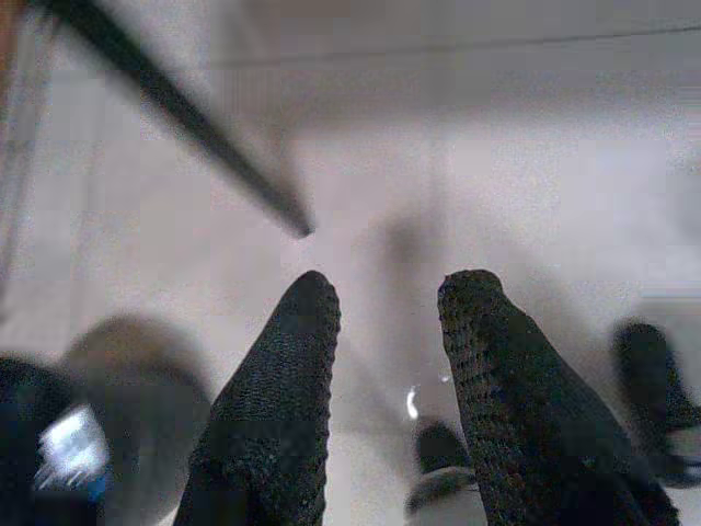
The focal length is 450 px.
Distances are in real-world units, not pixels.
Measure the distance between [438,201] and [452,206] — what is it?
2.0 centimetres

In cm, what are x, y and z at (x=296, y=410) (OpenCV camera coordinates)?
(-0.8, 2.0, 6.1)

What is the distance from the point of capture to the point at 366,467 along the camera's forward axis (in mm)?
563

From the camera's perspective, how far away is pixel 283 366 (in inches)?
2.59

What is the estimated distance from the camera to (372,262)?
59.2cm

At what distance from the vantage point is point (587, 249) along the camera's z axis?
0.57m

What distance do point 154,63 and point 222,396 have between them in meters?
0.24

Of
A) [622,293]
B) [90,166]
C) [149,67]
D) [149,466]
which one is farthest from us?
[90,166]

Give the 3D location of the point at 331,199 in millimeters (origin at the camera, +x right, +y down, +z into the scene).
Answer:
(-33, -88, 616)

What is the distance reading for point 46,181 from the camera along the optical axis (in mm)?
734

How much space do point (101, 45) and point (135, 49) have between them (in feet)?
0.06

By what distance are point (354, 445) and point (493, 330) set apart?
54.3cm

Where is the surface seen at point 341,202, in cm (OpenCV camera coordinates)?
(-1.9, -8.4, 61.3)

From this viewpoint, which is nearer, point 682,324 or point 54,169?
point 682,324

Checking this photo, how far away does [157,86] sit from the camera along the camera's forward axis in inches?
9.83

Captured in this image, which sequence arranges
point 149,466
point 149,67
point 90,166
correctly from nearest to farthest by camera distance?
point 149,67, point 149,466, point 90,166

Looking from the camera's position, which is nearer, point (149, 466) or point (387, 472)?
point (149, 466)

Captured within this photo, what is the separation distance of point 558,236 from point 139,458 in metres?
0.55

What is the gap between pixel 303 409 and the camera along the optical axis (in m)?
0.06

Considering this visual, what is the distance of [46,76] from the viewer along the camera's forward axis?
0.76 metres

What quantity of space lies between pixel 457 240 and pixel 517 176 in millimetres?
120

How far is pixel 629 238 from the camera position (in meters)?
0.57

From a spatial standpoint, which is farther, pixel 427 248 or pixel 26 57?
pixel 26 57
